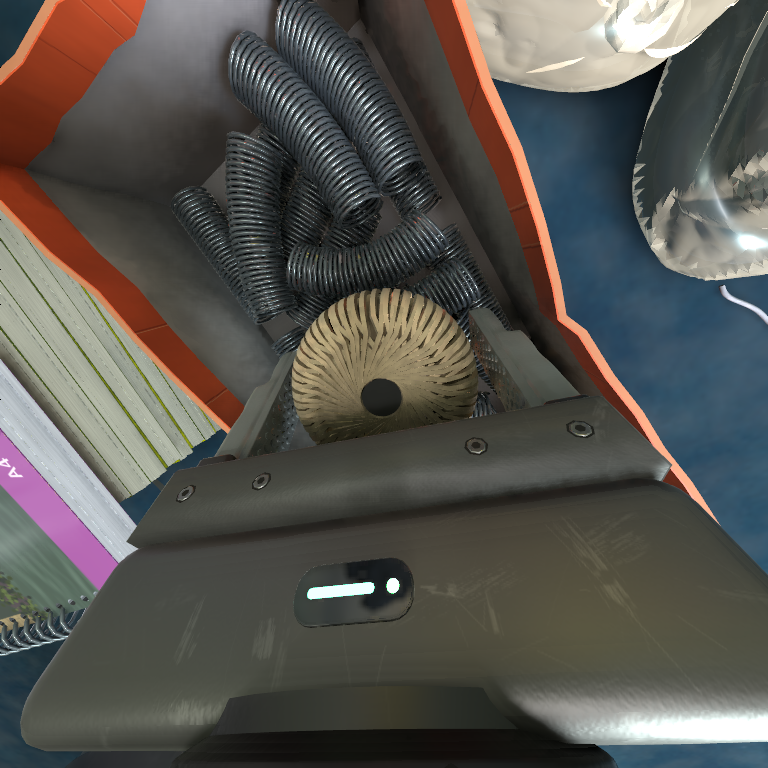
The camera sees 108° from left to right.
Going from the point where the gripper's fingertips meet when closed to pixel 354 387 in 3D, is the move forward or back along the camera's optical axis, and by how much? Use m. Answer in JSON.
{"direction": "back", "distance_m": 0.056}

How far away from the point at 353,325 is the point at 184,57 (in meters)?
0.16

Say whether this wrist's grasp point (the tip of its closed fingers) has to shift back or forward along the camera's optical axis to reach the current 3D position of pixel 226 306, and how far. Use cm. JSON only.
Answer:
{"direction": "forward", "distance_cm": 3.7}

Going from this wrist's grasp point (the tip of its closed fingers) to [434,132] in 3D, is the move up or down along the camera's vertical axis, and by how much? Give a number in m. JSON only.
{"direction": "up", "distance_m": 0.119}

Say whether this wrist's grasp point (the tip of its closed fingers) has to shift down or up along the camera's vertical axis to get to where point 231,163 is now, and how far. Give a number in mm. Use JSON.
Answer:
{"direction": "up", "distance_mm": 92}

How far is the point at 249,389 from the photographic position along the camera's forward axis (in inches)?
6.29

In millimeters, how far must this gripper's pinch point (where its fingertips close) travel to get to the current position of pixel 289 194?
134

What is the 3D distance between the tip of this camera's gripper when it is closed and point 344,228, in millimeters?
75

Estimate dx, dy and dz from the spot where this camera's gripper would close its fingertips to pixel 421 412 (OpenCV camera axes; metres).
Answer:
(0.013, 0.030, -0.055)

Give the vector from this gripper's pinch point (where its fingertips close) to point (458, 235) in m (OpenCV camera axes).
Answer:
(0.048, -0.076, 0.028)

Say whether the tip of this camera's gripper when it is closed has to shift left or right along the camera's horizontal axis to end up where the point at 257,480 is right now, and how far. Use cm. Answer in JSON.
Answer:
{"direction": "left", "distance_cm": 3.0}

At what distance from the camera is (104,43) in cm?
10.4

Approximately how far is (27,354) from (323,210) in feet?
0.59

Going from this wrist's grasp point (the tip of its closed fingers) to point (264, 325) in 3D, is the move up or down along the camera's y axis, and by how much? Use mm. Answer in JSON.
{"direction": "up", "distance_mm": 26}

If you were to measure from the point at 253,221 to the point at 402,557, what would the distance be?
0.562 ft

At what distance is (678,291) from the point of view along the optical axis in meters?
0.19

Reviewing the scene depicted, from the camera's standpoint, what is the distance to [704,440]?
223 mm

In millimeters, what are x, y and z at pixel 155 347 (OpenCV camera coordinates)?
(-102, -16, 122)

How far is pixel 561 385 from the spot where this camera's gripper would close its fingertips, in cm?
8.9

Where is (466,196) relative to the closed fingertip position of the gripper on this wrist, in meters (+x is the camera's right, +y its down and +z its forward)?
(0.049, -0.090, 0.011)
